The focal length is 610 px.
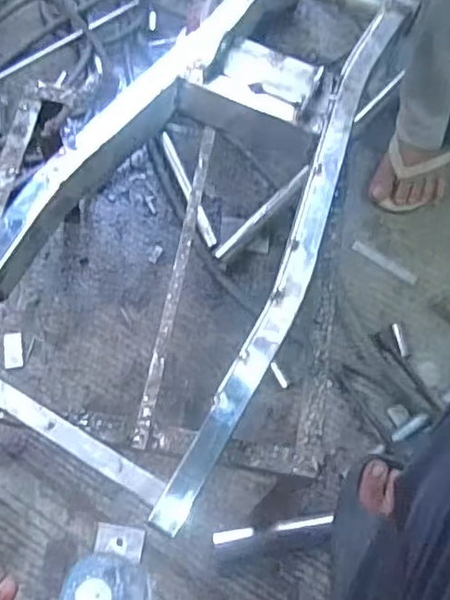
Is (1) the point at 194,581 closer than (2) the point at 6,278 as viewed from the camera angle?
No

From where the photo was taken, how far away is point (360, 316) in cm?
90.0

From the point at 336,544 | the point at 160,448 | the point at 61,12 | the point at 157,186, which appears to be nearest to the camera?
the point at 160,448

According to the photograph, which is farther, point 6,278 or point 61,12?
point 61,12

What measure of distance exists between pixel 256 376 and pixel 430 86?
0.571 metres

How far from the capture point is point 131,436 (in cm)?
53.1

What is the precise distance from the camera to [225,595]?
0.749 metres

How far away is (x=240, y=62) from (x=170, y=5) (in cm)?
57.0

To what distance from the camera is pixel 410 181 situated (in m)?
0.982

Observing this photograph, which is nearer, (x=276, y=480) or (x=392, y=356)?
(x=276, y=480)

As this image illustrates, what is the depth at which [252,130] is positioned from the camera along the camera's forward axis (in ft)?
3.397

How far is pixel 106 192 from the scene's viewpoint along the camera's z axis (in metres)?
0.963

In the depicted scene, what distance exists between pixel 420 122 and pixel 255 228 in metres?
0.286

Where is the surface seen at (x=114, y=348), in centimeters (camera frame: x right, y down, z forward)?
(-16.1, 7.0, 86.8)

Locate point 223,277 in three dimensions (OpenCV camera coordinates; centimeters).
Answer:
(-0.5, -3.2, 90.9)

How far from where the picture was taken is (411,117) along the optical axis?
933 mm

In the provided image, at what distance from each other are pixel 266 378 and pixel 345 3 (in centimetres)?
47.4

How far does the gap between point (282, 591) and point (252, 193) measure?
58.2cm

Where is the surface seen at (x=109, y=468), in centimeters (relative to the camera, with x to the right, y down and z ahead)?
(-10.0, 14.4, 51.1)

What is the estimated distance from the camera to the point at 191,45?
664mm

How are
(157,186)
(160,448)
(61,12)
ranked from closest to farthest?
1. (160,448)
2. (157,186)
3. (61,12)

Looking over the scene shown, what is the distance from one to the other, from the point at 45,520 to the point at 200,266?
41.2cm

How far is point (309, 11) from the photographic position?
1.125 metres
